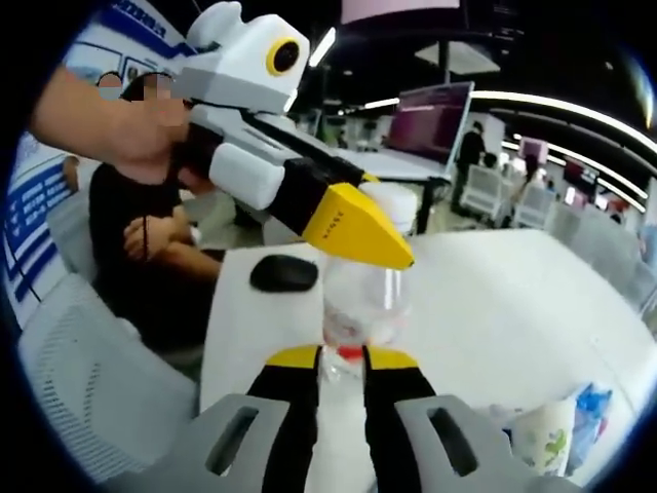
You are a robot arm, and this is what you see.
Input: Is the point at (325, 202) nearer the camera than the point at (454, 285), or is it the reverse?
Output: point at (325, 202)
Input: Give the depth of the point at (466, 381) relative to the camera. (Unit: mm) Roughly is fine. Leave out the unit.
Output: 172
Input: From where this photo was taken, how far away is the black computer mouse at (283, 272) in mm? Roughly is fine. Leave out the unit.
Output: 296
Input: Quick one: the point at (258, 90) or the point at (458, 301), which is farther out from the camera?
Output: point at (458, 301)
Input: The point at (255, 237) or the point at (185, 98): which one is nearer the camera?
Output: point at (185, 98)
